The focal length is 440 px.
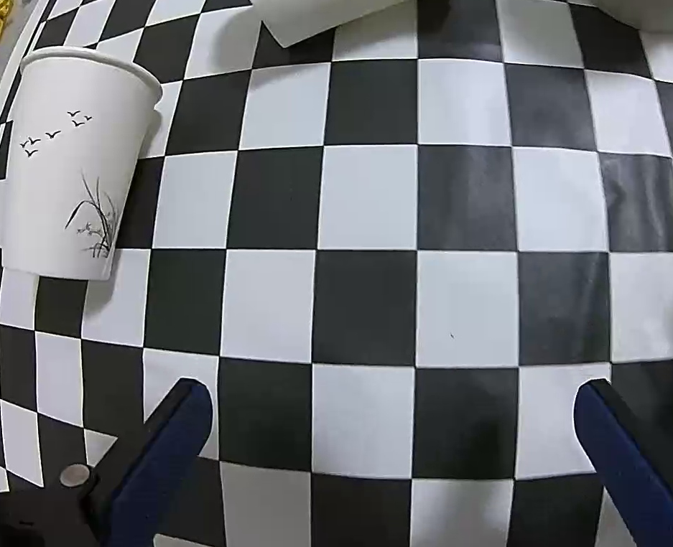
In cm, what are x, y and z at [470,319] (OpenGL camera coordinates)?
(4.9, -1.7, -15.6)

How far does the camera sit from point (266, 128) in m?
0.183

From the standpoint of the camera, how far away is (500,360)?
152 mm

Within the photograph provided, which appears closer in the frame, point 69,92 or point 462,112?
point 69,92

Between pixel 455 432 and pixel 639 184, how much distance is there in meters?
0.127

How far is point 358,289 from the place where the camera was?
0.543 feet

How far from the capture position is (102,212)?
6.29 inches

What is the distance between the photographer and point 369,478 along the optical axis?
0.154m

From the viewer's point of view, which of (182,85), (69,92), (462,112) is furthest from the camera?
(182,85)

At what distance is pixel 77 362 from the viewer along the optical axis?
185 millimetres

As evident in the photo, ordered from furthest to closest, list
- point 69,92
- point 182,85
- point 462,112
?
1. point 182,85
2. point 462,112
3. point 69,92

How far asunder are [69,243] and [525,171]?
0.182 metres

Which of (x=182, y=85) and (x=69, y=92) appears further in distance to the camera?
(x=182, y=85)

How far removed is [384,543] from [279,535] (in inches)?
1.68

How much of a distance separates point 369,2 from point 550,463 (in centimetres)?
19.9

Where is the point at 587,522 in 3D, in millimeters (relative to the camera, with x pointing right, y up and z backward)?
(96, -102, -134)

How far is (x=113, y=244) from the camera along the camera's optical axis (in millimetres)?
173

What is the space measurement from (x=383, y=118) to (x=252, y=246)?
0.246 ft

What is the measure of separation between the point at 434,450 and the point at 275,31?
178 mm

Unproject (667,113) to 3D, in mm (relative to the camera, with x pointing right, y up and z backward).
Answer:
(150, 73, -151)

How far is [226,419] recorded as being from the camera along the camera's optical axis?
0.167m

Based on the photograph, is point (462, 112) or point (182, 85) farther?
point (182, 85)

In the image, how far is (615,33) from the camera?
0.161 metres
